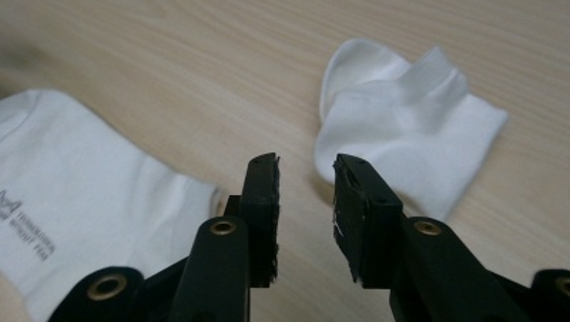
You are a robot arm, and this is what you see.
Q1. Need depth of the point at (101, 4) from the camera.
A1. 9.4 in

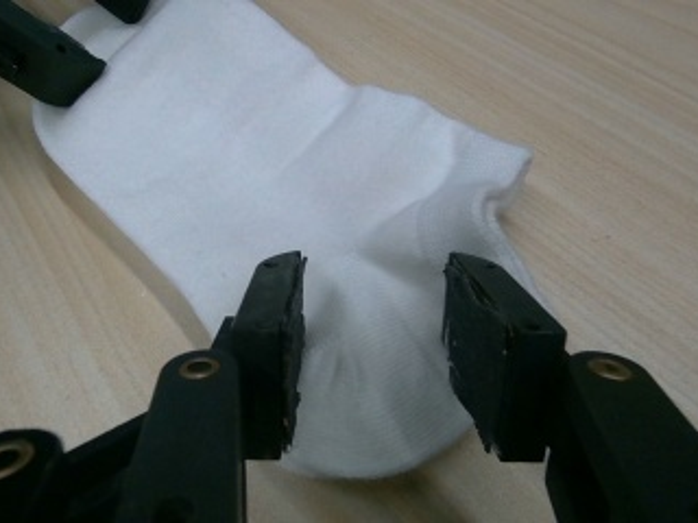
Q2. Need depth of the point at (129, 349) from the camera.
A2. 4.6 in

